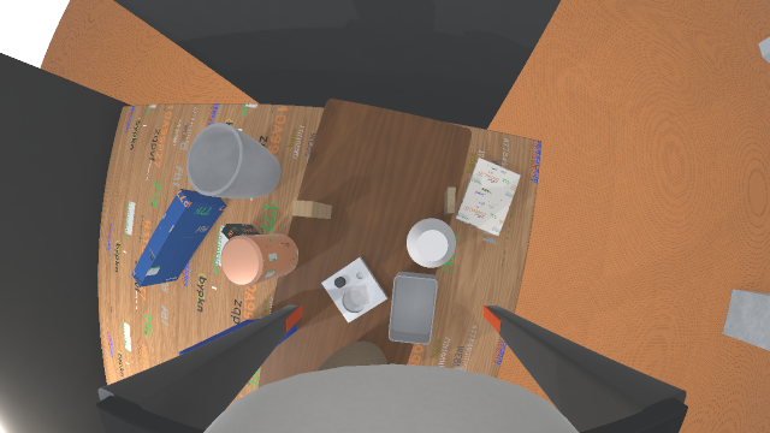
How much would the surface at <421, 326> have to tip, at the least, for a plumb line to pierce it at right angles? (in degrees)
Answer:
1
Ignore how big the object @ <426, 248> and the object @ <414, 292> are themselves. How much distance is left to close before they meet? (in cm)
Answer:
2.4
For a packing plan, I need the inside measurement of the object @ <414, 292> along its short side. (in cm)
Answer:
5.6
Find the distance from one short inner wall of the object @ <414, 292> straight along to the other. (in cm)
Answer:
9.1
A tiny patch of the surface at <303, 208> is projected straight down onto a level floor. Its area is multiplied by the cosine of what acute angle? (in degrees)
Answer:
0
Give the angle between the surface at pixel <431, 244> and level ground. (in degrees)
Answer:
0
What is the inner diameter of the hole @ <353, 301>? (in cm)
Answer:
3.6
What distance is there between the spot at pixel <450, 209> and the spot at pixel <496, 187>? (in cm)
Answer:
9.3
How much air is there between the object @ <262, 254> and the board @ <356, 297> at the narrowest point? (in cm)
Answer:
4.9
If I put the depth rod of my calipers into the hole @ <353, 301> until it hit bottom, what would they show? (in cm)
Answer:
0.8
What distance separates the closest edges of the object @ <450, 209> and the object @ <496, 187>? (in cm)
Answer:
0.7
